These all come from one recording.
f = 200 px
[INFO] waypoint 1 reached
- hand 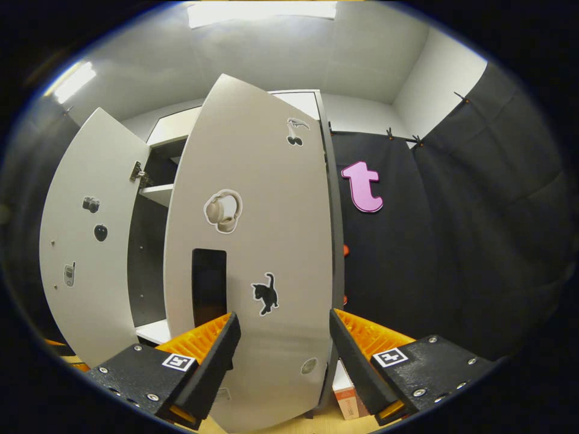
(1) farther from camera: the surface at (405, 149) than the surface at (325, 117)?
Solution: Yes.
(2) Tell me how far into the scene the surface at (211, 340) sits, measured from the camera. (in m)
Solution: 0.095
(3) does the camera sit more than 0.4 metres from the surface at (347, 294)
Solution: Yes.
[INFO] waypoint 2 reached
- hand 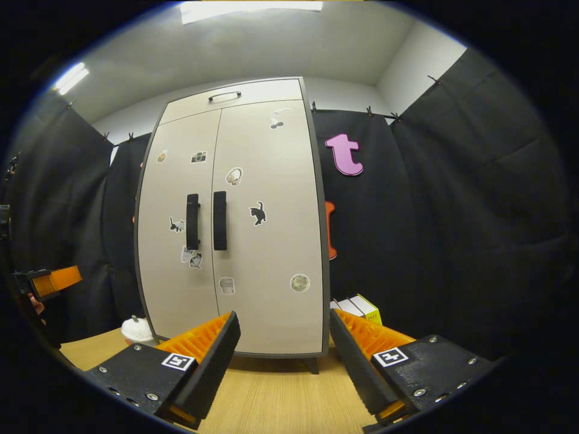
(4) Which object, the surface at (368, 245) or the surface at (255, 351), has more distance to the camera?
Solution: surface at (368, 245)
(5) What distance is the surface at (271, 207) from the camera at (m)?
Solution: 0.438
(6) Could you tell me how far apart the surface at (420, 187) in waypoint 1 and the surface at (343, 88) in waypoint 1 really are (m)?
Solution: 1.472
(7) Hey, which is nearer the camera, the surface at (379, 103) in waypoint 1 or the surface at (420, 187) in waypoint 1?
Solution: surface at (420, 187) in waypoint 1
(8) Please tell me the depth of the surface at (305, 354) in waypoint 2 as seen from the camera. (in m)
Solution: 0.387
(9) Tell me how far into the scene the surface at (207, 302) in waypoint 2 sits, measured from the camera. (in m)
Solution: 0.408
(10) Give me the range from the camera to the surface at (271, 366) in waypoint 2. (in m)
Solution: 0.430
